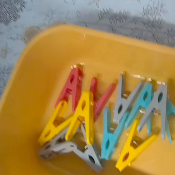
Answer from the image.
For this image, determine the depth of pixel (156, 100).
It's roughly 202 millimetres from the lens.
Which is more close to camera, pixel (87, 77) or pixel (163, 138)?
It looks like pixel (163, 138) is nearer.
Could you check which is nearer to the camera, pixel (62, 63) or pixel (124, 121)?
Pixel (124, 121) is closer to the camera.
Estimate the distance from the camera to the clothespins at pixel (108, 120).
Its depth is about 235 millimetres.
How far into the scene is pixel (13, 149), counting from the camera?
Approximately 240 millimetres.
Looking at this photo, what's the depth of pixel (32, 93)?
About 255 millimetres.
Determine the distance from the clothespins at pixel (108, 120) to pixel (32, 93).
That's roughly 93 millimetres.
